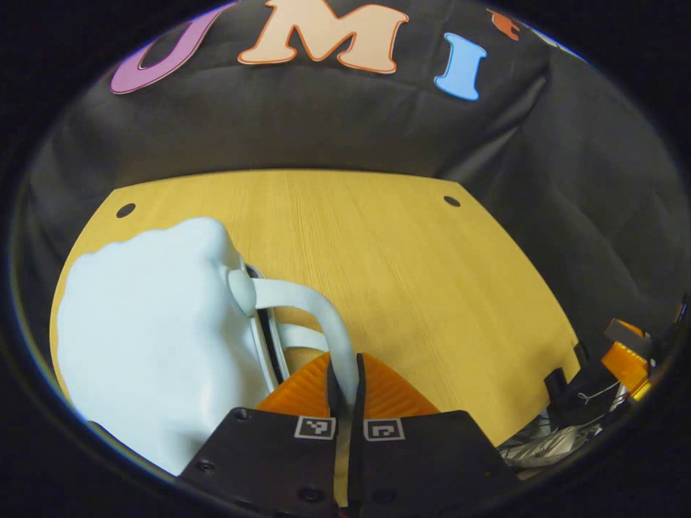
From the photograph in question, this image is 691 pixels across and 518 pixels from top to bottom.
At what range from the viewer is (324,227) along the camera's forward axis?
0.410 meters

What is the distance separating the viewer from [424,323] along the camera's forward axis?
12.09 inches

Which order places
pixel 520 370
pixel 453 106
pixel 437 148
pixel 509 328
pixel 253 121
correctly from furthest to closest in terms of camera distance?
pixel 437 148
pixel 453 106
pixel 253 121
pixel 509 328
pixel 520 370

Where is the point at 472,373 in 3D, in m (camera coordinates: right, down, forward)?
(0.183, 0.187, 0.257)

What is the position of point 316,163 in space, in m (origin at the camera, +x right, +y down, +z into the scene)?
(-0.075, -0.276, 0.538)

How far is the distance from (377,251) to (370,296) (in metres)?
0.103

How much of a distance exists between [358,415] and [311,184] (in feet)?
1.686

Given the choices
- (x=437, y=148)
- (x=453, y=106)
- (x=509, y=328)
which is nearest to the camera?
(x=509, y=328)

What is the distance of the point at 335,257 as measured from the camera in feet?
1.200

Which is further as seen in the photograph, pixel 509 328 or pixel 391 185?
pixel 391 185

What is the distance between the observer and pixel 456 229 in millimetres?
482

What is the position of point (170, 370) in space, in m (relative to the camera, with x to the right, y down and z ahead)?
(-0.120, 0.084, 0.104)

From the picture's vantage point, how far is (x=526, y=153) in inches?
22.06

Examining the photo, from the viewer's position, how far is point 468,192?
70.6 centimetres

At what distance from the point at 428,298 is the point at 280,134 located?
0.491 metres

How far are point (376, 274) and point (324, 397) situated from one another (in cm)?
27.9

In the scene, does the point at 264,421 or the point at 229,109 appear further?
the point at 229,109

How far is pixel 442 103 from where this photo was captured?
0.444m

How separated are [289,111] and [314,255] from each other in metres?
0.365

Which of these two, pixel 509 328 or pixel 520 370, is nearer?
pixel 520 370

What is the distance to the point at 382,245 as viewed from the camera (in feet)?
1.321

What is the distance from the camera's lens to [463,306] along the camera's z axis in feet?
1.111

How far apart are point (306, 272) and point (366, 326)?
0.124 m
